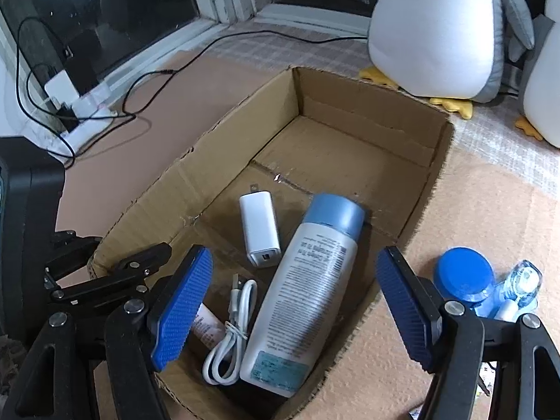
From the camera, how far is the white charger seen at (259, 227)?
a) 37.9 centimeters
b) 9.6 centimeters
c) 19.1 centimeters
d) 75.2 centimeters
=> c)
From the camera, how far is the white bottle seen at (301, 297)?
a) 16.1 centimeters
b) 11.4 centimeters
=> a)
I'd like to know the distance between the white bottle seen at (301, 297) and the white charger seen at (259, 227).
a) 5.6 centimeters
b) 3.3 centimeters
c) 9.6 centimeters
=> a)
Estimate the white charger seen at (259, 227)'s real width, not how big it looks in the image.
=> 2.3 centimeters
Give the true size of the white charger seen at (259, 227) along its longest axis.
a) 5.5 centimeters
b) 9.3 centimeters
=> a)
